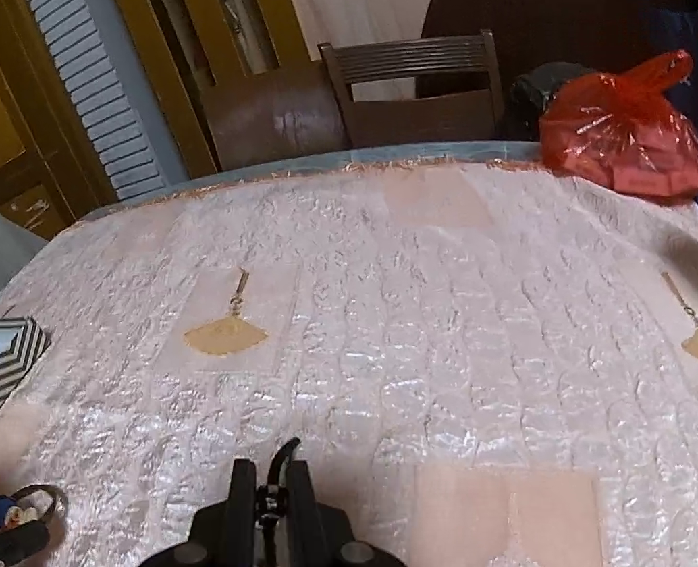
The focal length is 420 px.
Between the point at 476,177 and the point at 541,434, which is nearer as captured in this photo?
the point at 541,434

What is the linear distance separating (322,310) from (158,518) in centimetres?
18.3

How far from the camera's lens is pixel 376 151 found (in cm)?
58.8

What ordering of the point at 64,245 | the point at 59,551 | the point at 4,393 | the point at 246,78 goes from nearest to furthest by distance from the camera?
the point at 59,551
the point at 4,393
the point at 64,245
the point at 246,78

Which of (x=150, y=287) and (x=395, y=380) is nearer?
(x=395, y=380)

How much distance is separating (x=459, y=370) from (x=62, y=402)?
11.71 inches

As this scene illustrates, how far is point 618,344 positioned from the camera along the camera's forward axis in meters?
0.233

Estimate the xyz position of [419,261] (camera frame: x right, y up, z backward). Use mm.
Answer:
(58, 19, -336)

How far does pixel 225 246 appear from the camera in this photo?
42.1cm

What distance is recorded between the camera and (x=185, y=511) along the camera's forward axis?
0.180 metres

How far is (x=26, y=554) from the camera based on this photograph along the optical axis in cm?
12.8

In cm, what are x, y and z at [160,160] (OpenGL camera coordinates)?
(-53.8, 39.0, -111.5)

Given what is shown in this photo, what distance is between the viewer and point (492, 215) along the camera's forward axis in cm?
38.4

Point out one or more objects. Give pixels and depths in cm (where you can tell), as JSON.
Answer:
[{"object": "pendant", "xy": [22, 516]}, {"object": "thin black cord", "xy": [282, 455]}, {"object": "chair", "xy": [417, 86], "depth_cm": 103.6}, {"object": "red bag", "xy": [626, 133]}]

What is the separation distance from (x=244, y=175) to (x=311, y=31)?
582 millimetres

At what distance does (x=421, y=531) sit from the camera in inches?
6.31

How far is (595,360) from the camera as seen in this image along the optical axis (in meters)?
0.227

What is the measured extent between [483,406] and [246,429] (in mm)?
136
